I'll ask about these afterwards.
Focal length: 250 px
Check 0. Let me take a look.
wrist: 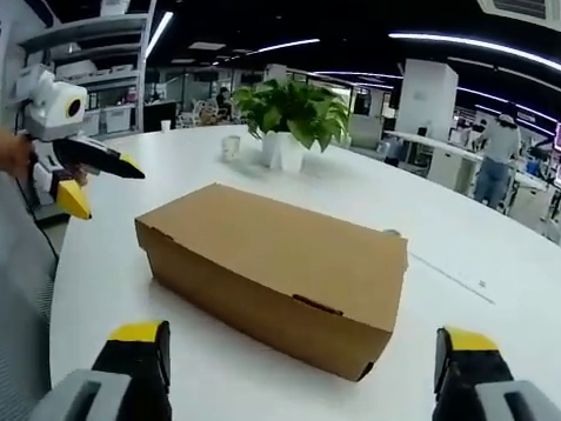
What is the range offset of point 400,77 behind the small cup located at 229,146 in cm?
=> about 395.6 cm
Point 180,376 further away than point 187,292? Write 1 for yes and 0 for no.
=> 0
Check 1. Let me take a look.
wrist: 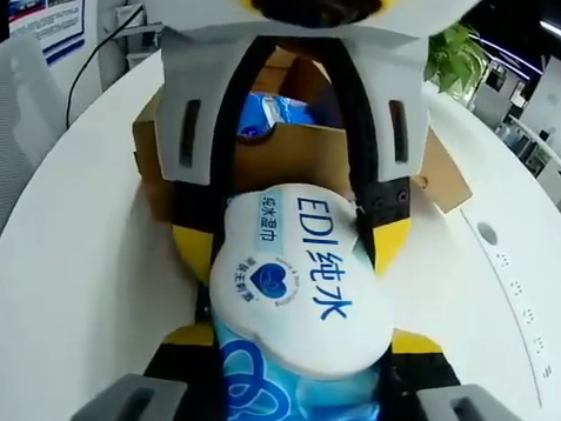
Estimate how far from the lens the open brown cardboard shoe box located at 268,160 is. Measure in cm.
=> about 15.7 cm
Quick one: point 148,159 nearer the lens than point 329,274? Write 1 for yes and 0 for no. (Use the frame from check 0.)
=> 0
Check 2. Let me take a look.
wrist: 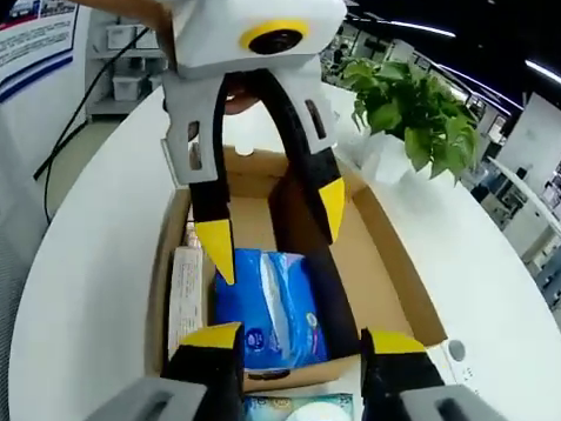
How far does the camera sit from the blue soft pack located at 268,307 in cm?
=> about 20.3 cm
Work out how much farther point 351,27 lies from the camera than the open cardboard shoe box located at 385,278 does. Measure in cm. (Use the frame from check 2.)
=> about 459.8 cm
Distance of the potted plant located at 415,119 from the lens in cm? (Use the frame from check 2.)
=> about 43.3 cm
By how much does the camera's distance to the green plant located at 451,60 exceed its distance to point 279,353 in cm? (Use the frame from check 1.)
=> about 29.4 cm
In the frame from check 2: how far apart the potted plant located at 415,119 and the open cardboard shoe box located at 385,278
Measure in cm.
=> about 33.5 cm
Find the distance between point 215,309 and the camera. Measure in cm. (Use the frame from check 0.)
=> about 25.1 cm
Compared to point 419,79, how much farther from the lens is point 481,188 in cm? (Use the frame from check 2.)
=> about 240.2 cm
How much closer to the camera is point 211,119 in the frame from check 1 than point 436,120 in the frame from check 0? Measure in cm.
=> 414.7 cm
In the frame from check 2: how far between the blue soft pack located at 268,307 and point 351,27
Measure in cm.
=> about 695.8 cm
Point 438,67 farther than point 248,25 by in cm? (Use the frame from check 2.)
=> about 429.0 cm
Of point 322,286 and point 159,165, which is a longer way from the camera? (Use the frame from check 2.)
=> point 159,165
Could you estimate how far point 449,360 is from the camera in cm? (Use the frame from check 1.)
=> about 13.5 cm
